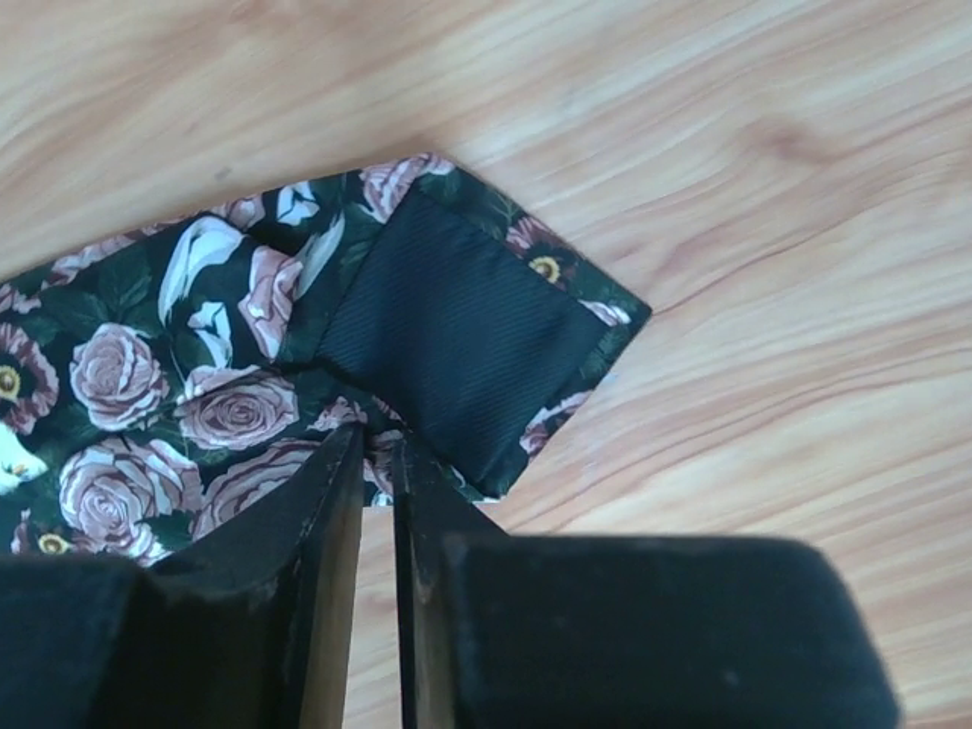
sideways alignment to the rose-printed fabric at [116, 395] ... 57 millimetres to the left.
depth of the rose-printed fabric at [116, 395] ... 142 millimetres.
